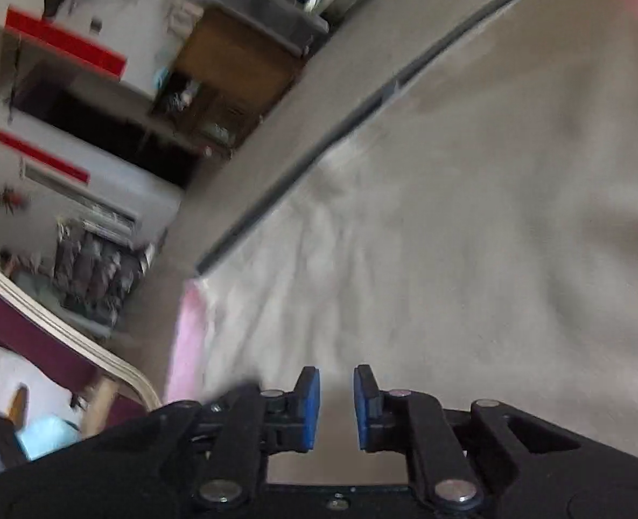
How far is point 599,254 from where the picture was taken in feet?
0.379

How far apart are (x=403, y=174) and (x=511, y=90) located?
0.080 metres

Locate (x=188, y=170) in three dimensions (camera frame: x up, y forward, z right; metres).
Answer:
(0.864, 3.660, -1.258)

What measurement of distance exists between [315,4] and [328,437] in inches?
82.49

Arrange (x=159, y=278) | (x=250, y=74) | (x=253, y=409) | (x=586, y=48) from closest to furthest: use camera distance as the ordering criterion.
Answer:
(x=253, y=409) < (x=586, y=48) < (x=250, y=74) < (x=159, y=278)

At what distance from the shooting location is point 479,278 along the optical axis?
0.157 meters

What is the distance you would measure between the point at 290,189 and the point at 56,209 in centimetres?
426.9

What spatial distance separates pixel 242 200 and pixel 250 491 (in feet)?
6.269

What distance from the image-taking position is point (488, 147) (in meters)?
0.179

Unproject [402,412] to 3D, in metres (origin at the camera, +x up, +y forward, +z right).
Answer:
(-0.037, 0.091, 0.020)

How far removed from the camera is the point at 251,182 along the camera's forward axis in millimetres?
1900

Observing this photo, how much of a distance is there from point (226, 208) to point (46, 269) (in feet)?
13.263

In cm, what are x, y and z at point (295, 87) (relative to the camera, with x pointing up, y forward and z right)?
(89.6, 196.3, -12.7)

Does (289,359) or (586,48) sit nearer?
(586,48)

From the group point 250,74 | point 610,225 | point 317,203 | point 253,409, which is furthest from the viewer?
point 250,74

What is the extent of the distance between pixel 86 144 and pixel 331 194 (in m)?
3.773

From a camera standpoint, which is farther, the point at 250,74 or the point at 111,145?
the point at 111,145

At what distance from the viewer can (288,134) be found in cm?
172.4

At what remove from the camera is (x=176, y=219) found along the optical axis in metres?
3.325

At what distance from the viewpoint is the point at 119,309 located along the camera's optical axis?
179.54 inches

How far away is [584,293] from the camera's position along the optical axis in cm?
11.6

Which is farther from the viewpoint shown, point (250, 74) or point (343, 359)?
point (250, 74)

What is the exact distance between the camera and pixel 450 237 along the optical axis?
0.591ft
